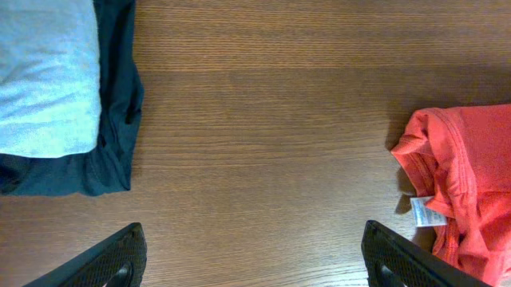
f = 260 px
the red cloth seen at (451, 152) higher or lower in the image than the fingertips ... Higher.
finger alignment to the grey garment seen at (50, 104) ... Left: 5.9 inches, up: 0.6 inches.
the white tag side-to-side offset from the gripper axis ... Right: 8.1 inches.
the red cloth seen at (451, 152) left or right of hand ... Right.
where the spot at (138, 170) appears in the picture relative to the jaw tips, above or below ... Above.
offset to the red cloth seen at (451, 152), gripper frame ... Right: 8.1 inches, down: 2.1 inches, forward: 6.6 inches.
